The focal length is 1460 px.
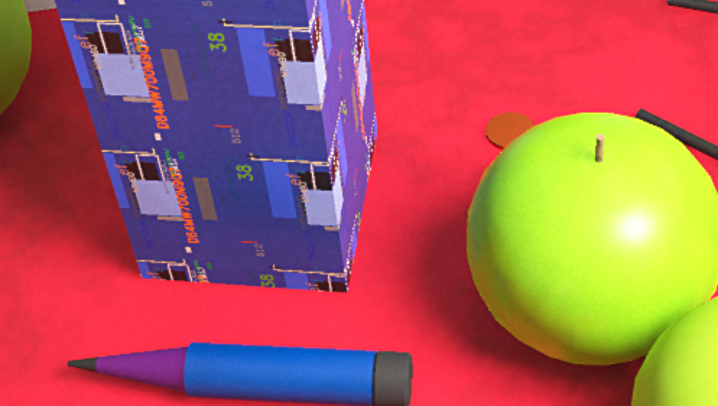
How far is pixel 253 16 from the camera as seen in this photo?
1.345 ft

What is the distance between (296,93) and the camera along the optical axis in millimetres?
432

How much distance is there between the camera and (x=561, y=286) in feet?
1.417

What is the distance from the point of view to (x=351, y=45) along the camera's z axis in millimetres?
484

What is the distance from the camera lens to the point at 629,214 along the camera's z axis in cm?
42.8

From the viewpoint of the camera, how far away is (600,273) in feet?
1.403

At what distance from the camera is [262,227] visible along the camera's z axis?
484 millimetres

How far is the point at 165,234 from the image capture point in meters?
0.495
